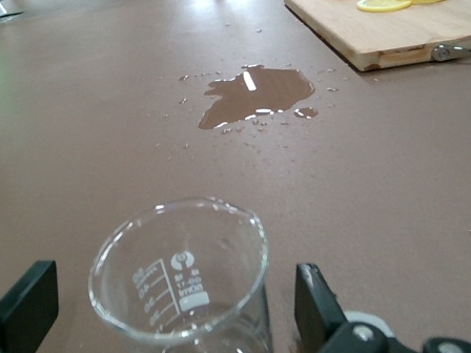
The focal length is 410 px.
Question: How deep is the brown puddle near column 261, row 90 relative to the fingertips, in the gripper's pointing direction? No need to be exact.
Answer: 0.20 m along the approach axis.

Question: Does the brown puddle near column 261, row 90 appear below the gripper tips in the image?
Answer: No.

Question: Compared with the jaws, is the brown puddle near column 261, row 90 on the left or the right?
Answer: Easy: right.

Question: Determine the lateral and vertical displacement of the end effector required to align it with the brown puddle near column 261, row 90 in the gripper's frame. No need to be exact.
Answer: You'd move 0.06 m to the right and 0.07 m up.

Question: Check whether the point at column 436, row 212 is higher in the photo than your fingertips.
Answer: Yes.

